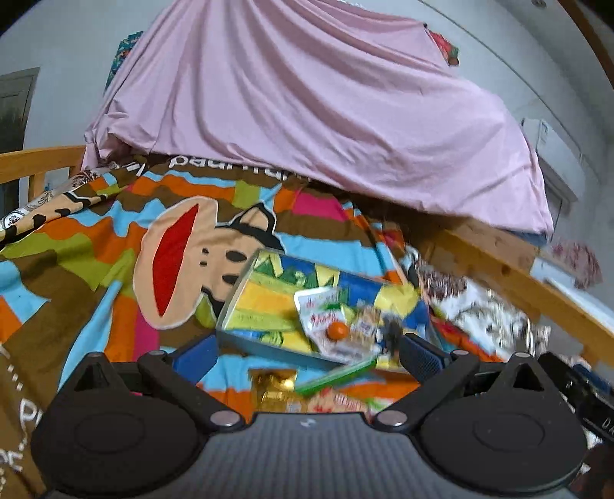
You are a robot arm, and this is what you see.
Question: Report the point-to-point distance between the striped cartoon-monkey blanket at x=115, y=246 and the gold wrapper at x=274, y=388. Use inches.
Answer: 14 inches

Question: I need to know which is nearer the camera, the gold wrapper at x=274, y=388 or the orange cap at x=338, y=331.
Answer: the gold wrapper

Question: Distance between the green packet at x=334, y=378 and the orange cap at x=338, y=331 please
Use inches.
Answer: 4 inches

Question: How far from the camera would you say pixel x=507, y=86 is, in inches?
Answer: 43 inches

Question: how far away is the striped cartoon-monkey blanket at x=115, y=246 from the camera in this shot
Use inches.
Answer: 16 inches

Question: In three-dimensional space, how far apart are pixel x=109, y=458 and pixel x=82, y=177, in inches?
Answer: 30 inches

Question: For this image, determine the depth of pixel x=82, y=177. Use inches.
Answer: 20 inches

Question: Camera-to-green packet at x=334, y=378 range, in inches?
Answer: 13 inches

